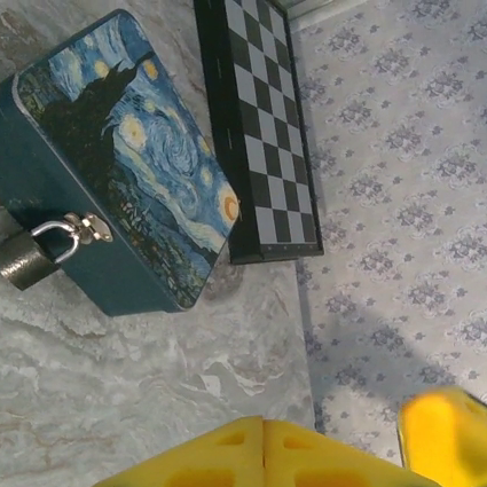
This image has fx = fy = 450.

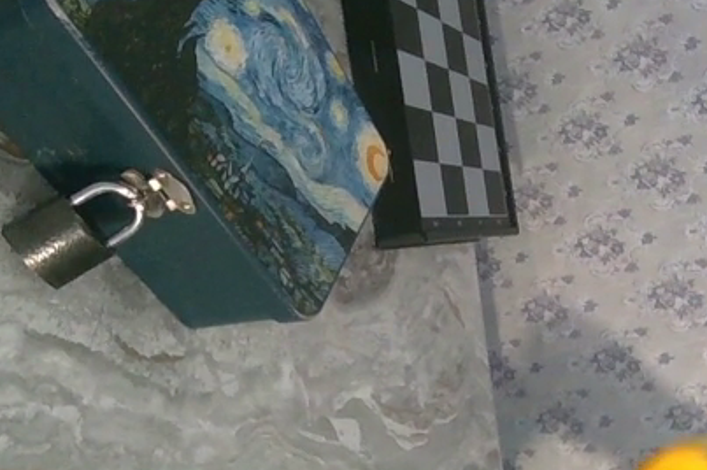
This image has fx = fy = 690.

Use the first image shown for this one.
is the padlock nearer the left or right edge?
left
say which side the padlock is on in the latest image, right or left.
left
